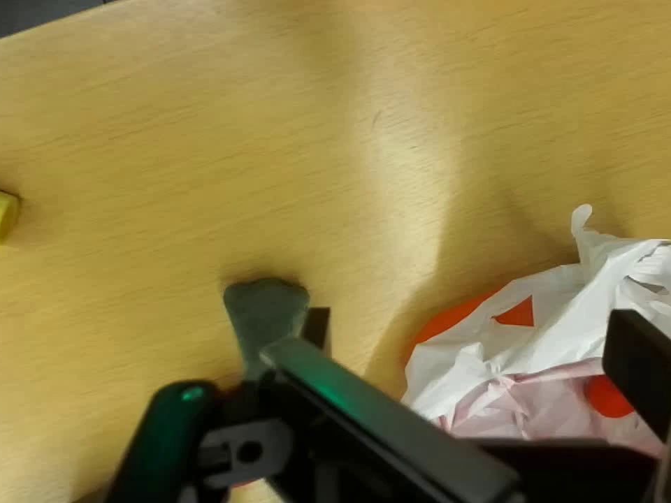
Input: please estimate depth for the spot at column 451, row 300
Output: about 44.5 cm
Input: Do you think the spot at column 667, row 464 or the spot at column 309, row 193 is closer to the camera?
Output: the spot at column 667, row 464
Input: depth of the spot at column 41, row 384
Output: about 44.1 cm
Input: quick q: the spot at column 612, row 71 under 30 cm from the cam? Reply YES or NO.
Output: NO
Input: Depth estimate for the spot at column 412, row 221, please.
Output: about 42.1 cm
Input: From the camera, how far is the spot at column 42, row 360?
Output: about 43.5 cm
